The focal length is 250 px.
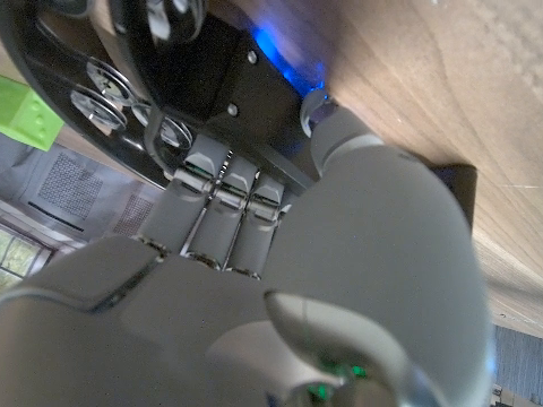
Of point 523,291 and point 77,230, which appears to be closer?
point 523,291

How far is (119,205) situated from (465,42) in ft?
2.37

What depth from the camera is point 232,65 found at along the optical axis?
10.5 cm

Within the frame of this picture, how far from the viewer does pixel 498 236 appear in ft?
0.69

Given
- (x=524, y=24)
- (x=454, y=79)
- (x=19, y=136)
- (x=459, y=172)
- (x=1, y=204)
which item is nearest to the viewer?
(x=524, y=24)

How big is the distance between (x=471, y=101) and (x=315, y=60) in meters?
0.07

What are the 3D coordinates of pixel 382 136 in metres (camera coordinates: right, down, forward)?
(0.063, -0.035, 0.147)

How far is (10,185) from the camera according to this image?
0.55 meters

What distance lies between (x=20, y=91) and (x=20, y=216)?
0.40 m

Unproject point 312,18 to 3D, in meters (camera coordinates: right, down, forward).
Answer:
(0.015, -0.065, 0.098)

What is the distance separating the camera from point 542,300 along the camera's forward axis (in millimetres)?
332

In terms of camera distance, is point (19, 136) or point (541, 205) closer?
point (541, 205)

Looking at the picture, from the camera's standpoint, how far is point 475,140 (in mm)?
126

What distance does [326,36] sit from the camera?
10.3 cm

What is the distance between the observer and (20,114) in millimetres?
284

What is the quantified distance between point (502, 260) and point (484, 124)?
20.9cm

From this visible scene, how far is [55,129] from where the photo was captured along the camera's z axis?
0.33 metres

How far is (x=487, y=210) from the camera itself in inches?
7.09

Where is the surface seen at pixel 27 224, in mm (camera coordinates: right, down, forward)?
(-549, 44, 545)

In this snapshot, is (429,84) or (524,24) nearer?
(524,24)

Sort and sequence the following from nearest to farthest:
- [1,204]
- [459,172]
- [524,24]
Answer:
[524,24], [459,172], [1,204]

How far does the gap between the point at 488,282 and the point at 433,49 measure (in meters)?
0.37

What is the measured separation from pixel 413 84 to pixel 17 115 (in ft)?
1.29
